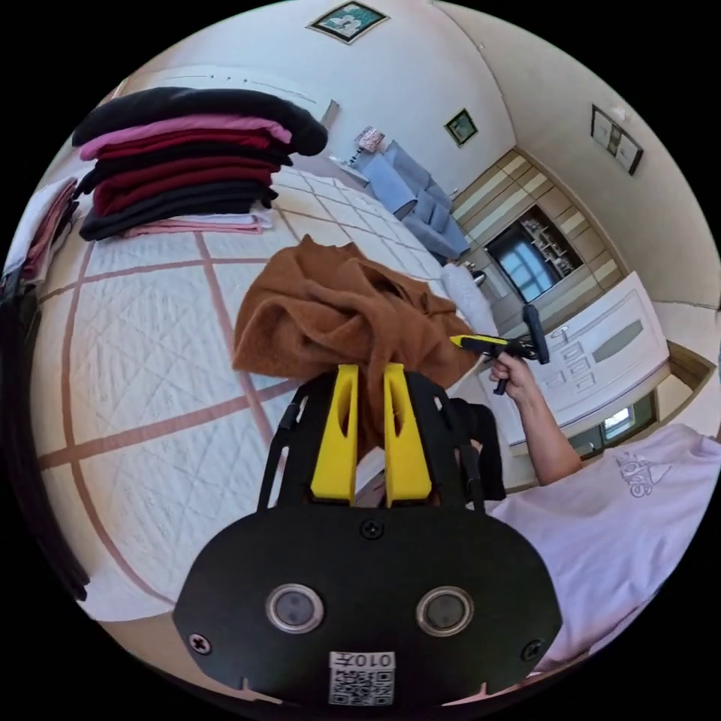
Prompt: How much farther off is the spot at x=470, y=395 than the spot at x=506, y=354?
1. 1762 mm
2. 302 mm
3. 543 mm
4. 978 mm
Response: 1

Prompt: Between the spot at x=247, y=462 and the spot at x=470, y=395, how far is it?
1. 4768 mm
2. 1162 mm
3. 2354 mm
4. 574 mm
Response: 3

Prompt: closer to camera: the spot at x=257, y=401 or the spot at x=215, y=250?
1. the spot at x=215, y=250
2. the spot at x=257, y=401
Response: 2

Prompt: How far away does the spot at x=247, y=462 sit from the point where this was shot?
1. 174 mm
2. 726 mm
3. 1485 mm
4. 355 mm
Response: 1

